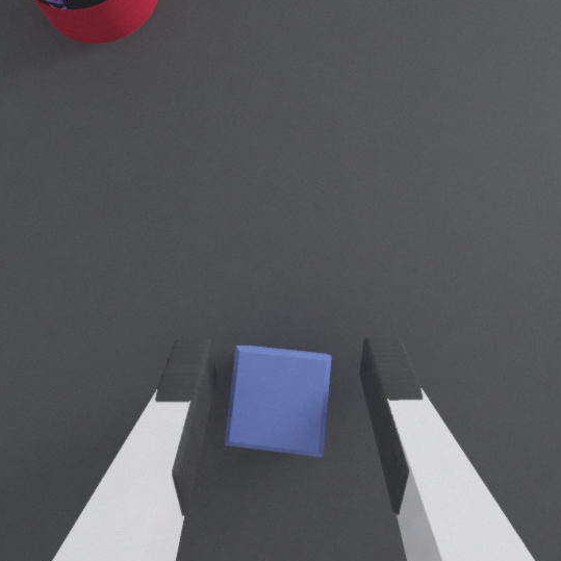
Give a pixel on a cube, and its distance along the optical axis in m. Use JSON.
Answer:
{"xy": [278, 400], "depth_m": 0.098}

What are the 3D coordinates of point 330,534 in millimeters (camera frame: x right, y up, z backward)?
(15, -75, -115)

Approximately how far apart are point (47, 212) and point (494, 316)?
0.15 meters

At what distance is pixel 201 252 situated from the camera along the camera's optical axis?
5.15 inches

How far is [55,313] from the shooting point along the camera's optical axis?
5.12 inches

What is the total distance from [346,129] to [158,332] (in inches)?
3.66

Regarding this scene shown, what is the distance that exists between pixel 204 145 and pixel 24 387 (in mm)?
100

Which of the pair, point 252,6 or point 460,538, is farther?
point 252,6

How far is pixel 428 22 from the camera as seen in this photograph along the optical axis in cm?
14.0

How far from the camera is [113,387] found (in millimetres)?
125

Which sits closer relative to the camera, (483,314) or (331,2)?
(483,314)

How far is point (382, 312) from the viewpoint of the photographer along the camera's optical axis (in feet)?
0.41

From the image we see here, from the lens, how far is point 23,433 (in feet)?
0.41

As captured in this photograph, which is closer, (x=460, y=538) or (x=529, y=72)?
(x=460, y=538)

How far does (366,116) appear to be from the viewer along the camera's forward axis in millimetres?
135

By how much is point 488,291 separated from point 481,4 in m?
0.10

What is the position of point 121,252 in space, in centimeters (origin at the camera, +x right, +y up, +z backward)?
(-5.4, 0.9, -13.2)

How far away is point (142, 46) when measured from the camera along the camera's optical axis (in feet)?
0.47
